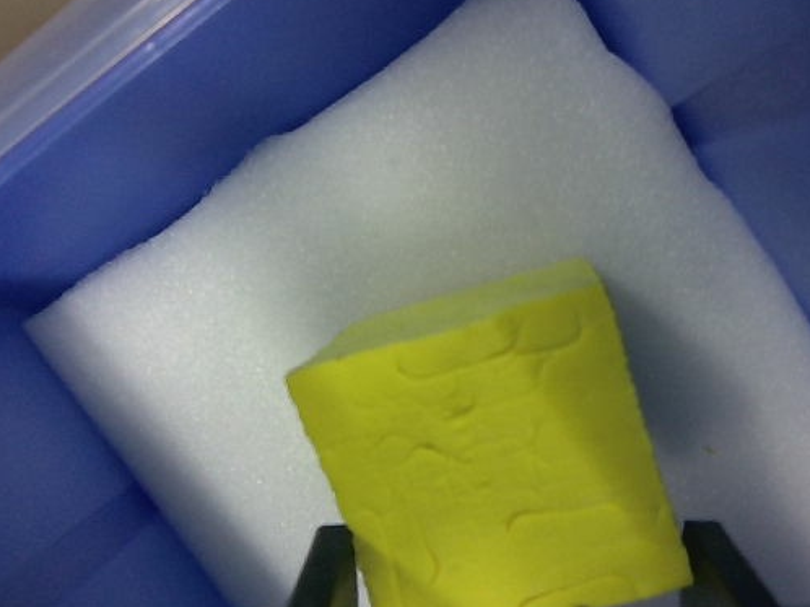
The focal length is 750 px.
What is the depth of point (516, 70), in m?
0.185
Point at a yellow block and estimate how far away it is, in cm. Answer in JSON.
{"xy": [472, 419], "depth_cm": 13.4}
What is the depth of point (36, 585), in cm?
16.2
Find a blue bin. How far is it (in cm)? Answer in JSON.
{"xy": [801, 28], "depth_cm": 10.1}
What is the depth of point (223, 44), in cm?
15.9
